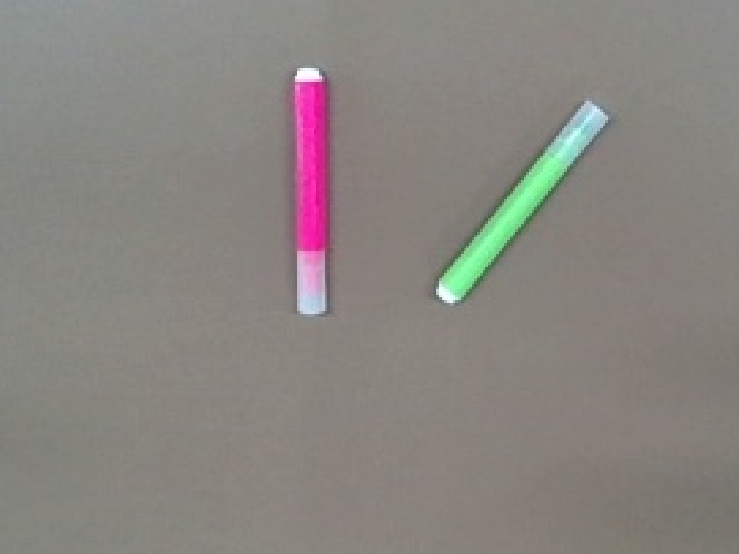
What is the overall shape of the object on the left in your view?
A long, thin cylinder

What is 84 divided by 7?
12

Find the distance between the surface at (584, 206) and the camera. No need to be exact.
0.57 meters

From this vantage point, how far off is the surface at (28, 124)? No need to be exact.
0.59 meters

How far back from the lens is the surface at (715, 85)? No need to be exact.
0.55 meters

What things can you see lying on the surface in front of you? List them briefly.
A pink marker and a green marker

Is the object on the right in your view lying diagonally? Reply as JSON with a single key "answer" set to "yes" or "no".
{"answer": "yes"}

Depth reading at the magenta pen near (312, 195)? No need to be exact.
0.58 meters

